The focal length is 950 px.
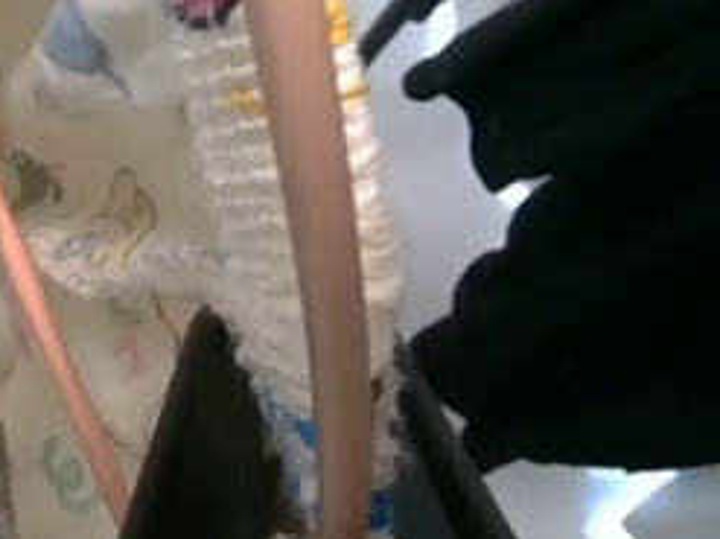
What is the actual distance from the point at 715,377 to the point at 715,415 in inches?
2.06

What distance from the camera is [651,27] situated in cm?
52.4

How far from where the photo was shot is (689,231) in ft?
1.970

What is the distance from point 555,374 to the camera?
0.757 meters

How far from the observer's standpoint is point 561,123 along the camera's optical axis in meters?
0.587

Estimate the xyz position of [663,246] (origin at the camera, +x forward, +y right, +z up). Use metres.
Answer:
(0.617, 0.183, 0.013)

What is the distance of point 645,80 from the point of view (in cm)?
54.7

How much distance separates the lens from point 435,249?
1.350 m

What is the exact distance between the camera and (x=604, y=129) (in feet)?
1.893

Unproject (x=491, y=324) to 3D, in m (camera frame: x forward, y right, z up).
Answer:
(0.746, 0.097, -0.043)

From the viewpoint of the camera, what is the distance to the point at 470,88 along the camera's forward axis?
592 millimetres

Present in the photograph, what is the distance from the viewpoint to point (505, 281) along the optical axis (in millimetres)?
722

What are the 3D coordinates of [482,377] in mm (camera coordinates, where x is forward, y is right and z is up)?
(787, 97, -88)
